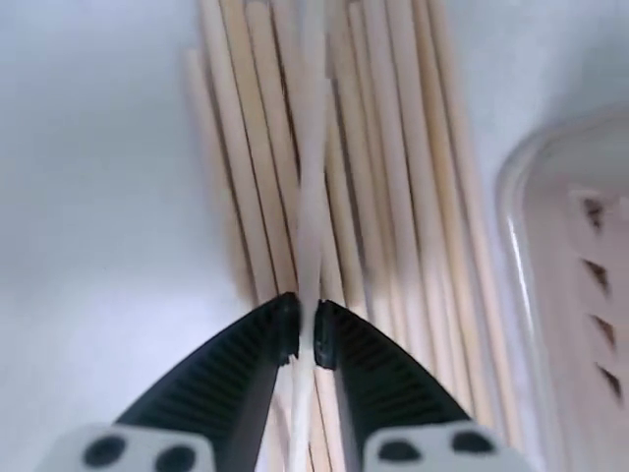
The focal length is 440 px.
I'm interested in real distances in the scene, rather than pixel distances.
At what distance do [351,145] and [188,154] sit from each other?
0.151ft

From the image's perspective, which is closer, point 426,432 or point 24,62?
point 426,432

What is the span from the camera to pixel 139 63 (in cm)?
11.6

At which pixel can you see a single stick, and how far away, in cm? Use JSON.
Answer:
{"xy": [312, 187], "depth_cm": 13.0}

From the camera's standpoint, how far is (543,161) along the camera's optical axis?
0.448ft

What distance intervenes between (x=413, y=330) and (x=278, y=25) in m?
0.10

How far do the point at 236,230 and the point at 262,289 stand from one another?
0.02m

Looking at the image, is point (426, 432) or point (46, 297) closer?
point (426, 432)

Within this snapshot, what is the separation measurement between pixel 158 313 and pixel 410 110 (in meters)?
0.10

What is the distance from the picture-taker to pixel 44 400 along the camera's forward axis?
13.4cm

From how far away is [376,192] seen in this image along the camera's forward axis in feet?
0.44

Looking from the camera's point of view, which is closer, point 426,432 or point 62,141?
point 426,432

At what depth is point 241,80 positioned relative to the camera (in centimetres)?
12.1

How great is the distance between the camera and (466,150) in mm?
134

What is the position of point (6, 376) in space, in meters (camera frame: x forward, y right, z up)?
(0.130, -0.094, -0.041)

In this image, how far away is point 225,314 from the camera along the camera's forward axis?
136 millimetres

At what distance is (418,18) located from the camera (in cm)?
12.3

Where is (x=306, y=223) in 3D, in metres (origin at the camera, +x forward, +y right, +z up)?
(0.132, -0.006, 0.004)
